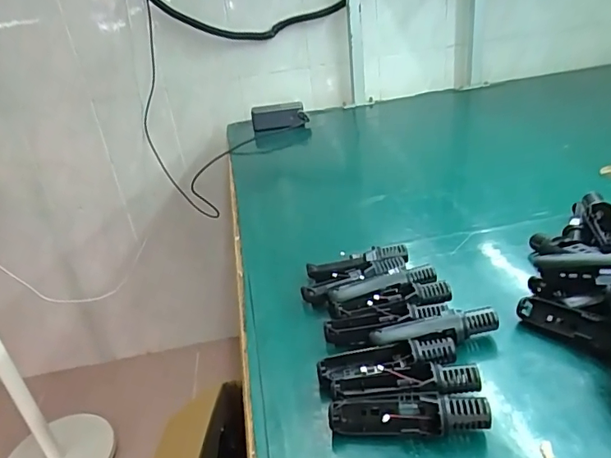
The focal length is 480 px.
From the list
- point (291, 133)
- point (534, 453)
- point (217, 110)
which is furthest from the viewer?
point (217, 110)

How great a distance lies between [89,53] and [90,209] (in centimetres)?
45.8

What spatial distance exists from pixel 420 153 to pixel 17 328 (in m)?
1.436

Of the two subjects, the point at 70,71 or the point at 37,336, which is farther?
the point at 37,336

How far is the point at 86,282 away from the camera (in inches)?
59.60

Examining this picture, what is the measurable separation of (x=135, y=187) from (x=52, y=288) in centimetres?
41.6

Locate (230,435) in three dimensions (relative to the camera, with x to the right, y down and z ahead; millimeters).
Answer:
(-159, 438, 1022)

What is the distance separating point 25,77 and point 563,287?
140.9cm

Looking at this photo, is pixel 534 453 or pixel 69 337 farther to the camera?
pixel 69 337

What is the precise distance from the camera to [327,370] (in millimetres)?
430

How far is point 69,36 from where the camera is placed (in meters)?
1.260

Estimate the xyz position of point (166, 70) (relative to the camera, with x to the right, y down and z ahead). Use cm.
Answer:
(-36.1, -41.0, 125.0)

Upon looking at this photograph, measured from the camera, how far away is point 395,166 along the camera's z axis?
1265 mm

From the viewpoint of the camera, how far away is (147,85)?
1265 mm

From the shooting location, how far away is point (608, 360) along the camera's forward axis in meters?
0.414

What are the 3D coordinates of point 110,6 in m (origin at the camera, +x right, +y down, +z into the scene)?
(-0.472, -0.539, 1.165)

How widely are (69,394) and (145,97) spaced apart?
1.057 m

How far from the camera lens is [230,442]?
3.296 ft

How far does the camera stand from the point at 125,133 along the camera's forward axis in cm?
134.6

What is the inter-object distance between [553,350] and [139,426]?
1.550 m

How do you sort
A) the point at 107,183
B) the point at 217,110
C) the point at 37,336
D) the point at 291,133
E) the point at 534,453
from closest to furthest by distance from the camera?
1. the point at 534,453
2. the point at 291,133
3. the point at 217,110
4. the point at 107,183
5. the point at 37,336

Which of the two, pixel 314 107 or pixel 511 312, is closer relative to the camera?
pixel 511 312

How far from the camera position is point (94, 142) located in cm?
139.3
